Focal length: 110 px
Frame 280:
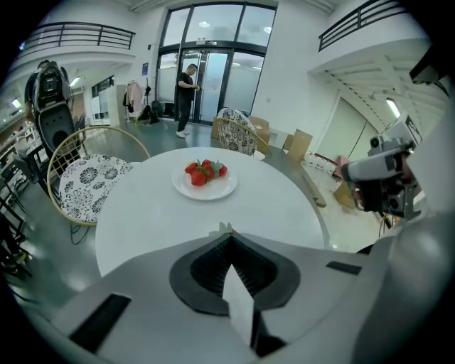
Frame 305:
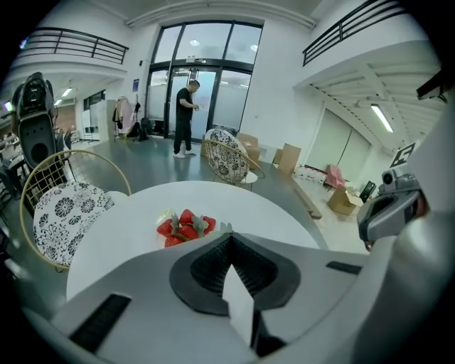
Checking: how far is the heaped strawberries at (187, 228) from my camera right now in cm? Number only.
15
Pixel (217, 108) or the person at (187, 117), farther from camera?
pixel (217, 108)
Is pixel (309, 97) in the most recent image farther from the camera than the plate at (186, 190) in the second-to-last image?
Yes
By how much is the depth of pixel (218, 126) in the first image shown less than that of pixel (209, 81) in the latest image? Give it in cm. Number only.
170
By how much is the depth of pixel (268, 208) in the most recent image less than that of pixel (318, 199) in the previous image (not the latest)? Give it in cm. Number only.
131
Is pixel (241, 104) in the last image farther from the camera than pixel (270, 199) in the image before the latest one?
Yes
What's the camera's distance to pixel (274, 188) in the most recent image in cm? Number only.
197
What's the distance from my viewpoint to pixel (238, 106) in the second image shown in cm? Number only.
282
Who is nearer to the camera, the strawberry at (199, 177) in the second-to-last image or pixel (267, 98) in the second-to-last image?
strawberry at (199, 177) in the second-to-last image
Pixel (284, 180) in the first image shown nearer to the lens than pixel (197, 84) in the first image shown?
Yes
